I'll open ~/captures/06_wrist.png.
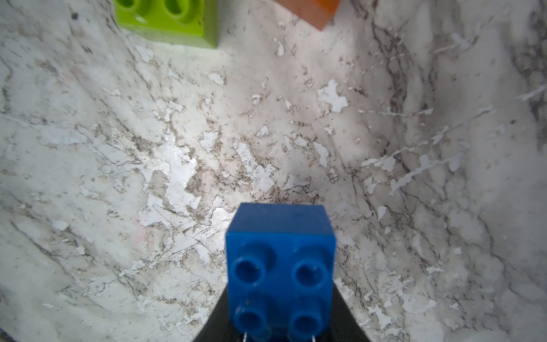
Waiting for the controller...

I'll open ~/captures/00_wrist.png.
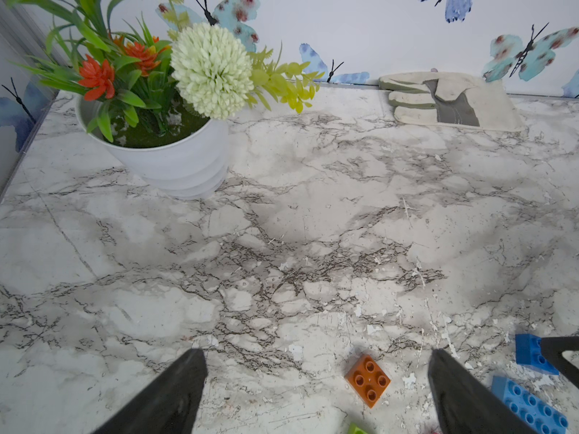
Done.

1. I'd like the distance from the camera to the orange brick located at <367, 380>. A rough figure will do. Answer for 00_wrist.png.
About 23 cm.
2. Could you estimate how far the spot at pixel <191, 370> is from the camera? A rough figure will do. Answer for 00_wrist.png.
About 9 cm.
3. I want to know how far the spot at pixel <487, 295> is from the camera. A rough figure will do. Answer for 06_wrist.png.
About 14 cm.
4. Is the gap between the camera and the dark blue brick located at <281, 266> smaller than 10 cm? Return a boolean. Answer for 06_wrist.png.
True
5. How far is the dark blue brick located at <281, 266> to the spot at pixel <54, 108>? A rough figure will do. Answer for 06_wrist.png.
About 13 cm.
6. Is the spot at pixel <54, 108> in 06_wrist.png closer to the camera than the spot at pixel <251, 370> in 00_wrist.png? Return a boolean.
True
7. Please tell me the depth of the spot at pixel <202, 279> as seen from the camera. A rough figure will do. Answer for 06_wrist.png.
About 13 cm.
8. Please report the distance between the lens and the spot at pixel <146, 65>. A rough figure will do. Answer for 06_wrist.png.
About 9 cm.
